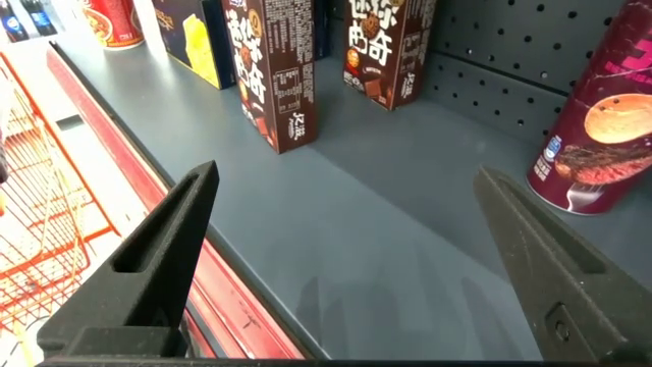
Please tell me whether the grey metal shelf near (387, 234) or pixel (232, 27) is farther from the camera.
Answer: pixel (232, 27)
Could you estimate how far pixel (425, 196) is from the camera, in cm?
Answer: 28.6 cm
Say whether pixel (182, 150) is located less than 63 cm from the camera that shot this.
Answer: yep
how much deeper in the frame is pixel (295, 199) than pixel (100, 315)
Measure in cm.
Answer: 21.7 cm
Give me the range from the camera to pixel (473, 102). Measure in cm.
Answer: 37.7 cm
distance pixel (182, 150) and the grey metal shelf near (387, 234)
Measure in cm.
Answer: 21.6 cm
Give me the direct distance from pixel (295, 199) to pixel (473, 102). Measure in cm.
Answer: 24.0 cm
